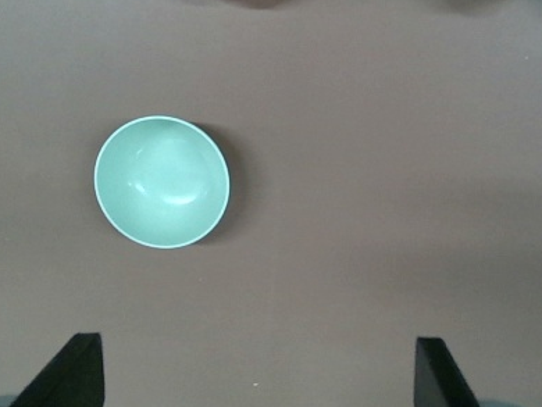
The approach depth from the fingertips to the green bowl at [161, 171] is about 16 inches.
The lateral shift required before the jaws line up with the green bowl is 5 inches left.
